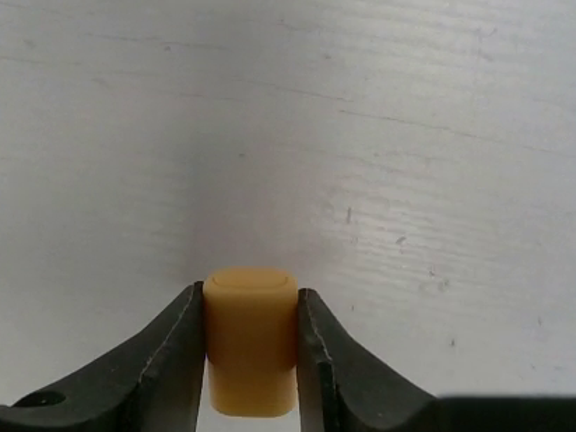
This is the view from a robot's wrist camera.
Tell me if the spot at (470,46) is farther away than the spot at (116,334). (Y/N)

N

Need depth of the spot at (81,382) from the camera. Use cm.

8.2 centimetres

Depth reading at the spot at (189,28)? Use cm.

14.8 centimetres

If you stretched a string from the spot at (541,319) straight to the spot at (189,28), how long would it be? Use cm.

14.4 centimetres

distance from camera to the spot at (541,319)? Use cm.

18.3 centimetres

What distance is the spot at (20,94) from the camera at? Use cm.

15.2 centimetres

